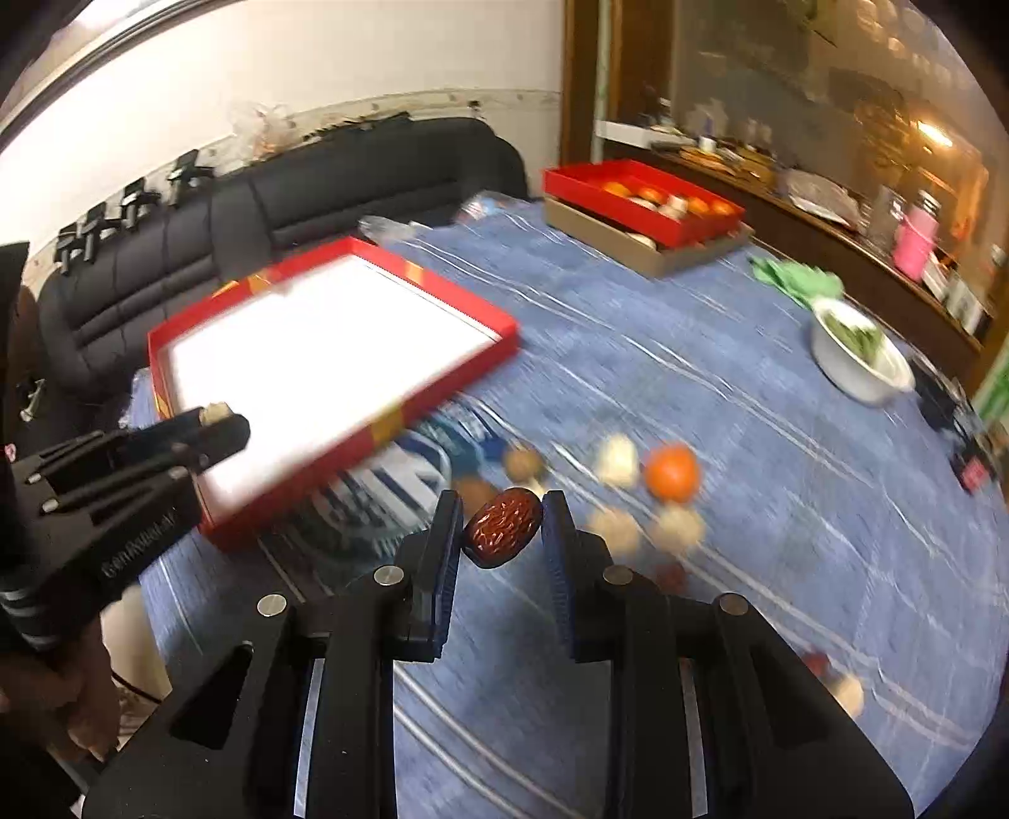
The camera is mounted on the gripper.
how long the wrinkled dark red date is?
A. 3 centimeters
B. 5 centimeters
A
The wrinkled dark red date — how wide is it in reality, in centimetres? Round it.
2 centimeters
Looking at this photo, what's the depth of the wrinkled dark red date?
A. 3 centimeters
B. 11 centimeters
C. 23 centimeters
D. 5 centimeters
B
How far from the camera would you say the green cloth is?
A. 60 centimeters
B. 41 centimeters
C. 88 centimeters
B
